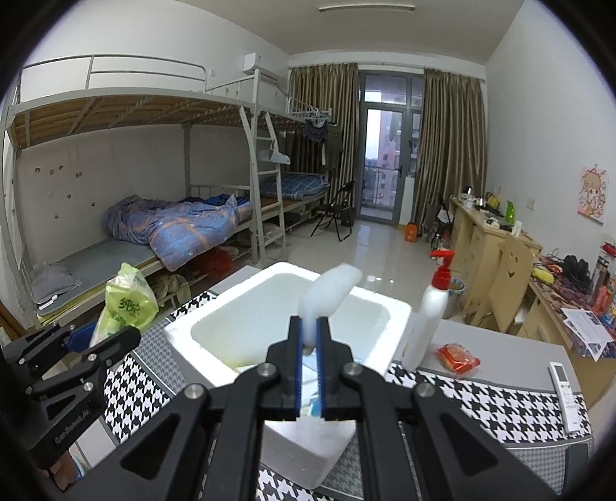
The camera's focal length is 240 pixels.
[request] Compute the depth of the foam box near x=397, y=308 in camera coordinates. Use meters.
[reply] Around 0.224 meters
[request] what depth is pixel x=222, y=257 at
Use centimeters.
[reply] Around 189.9 centimeters
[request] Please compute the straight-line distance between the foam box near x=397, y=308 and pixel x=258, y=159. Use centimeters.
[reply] Around 212.0 centimeters
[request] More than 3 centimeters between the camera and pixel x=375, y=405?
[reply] Yes
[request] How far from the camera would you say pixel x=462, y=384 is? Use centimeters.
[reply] Around 29.2 centimeters
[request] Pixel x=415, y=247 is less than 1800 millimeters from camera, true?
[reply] No
